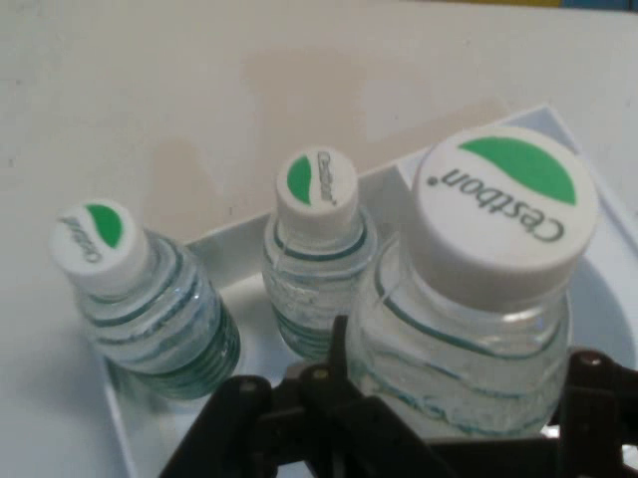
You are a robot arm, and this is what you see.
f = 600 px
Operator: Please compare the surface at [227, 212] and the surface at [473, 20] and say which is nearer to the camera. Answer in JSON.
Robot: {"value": "surface at [227, 212]"}
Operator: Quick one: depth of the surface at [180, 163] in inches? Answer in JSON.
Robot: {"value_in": 18.5}
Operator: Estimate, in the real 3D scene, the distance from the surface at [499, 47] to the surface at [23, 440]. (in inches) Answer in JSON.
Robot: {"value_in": 18.3}
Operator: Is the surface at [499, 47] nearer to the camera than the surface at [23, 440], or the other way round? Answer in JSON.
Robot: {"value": "surface at [23, 440]"}
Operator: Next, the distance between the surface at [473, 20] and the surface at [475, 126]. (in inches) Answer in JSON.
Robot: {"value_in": 4.5}
